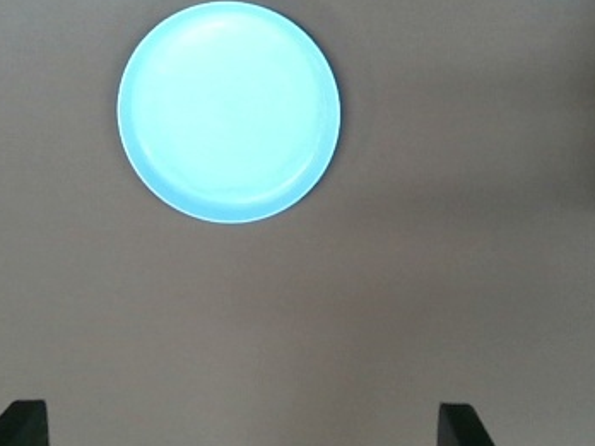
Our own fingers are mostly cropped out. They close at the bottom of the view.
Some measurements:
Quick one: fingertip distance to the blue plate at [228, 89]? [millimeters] 425 mm
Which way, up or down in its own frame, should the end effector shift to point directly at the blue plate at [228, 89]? up
